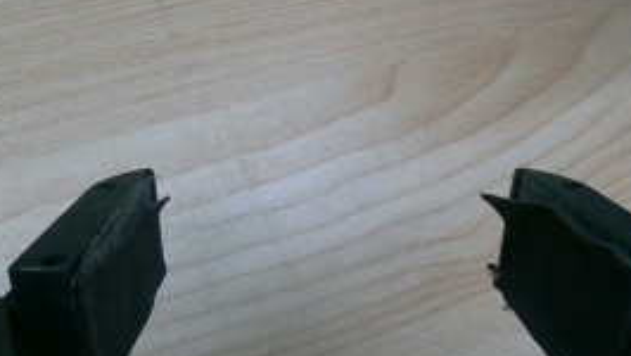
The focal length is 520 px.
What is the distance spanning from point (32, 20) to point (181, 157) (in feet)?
0.237

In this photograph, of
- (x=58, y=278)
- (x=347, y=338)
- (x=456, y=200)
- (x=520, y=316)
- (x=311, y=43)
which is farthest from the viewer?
(x=311, y=43)

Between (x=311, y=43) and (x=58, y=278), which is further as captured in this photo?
(x=311, y=43)

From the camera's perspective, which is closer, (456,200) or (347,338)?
(347,338)

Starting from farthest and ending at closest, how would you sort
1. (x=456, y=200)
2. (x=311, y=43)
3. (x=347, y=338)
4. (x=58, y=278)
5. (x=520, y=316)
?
(x=311, y=43), (x=456, y=200), (x=347, y=338), (x=520, y=316), (x=58, y=278)

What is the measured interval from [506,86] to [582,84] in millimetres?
31

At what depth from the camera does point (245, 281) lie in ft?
0.445

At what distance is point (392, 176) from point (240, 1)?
0.279 feet

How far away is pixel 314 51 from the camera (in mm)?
181

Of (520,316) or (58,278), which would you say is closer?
(58,278)

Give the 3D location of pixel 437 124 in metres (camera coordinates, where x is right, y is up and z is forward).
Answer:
(0.040, 0.017, 0.174)

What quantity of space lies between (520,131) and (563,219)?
0.326 feet

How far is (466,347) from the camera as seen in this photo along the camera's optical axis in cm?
13.7

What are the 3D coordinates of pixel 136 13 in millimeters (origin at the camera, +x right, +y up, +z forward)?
(-61, 56, 177)

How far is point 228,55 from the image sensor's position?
0.570 feet

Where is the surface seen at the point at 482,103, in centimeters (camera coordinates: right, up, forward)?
(5.8, 2.6, 18.2)

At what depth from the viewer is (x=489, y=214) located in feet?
0.523

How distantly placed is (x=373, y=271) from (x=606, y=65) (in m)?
0.131

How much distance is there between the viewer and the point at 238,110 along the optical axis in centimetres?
16.3

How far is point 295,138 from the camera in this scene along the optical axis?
161 mm

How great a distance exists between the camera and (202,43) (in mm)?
175

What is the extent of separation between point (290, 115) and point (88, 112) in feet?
0.202

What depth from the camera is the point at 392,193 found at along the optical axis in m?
0.157
